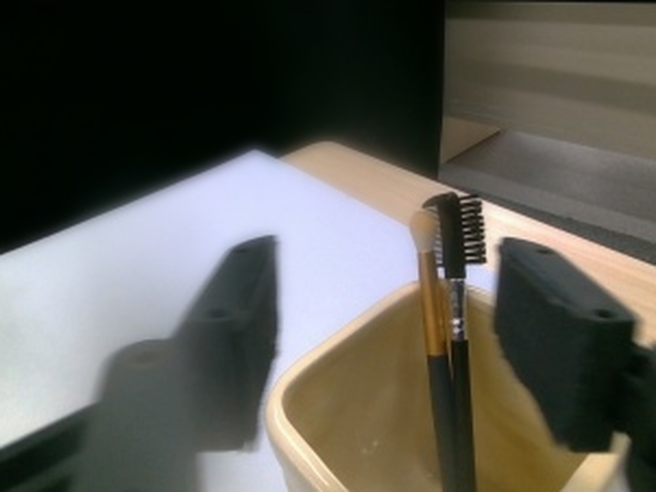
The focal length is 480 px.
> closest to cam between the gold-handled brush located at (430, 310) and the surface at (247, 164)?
The gold-handled brush located at (430, 310) is closest.
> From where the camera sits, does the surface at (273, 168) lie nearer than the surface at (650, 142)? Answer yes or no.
Yes
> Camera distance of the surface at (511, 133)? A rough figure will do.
Around 197 cm.
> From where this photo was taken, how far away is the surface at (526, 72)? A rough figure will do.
Looks like 135 cm.
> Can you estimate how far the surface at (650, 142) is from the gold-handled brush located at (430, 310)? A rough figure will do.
About 131 cm.
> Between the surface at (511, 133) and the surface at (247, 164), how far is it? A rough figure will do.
approx 170 cm
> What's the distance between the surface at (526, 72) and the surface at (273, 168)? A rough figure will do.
I'd say 111 cm.
